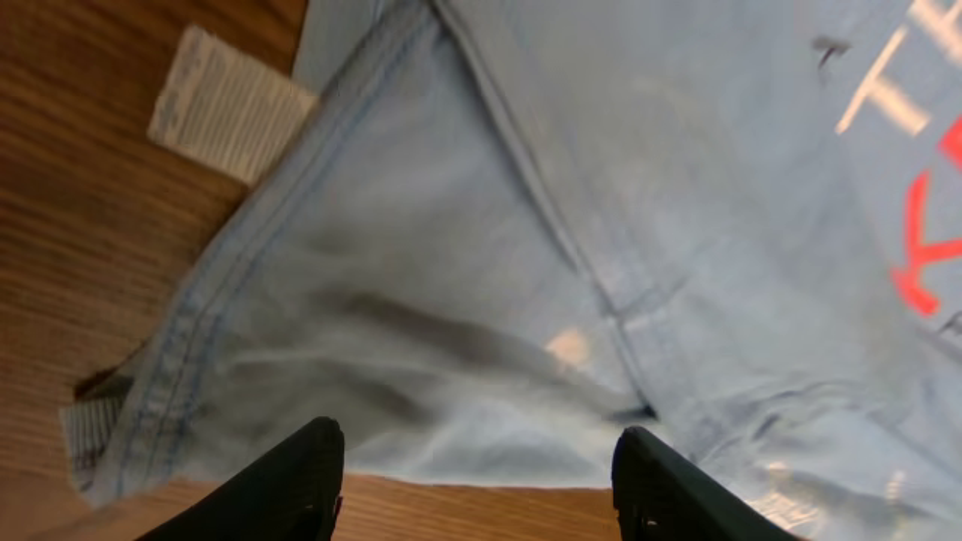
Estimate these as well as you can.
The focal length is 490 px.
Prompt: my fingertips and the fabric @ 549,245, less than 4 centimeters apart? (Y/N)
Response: N

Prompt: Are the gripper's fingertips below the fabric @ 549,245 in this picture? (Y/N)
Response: Y

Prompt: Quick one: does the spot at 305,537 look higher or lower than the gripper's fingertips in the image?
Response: lower

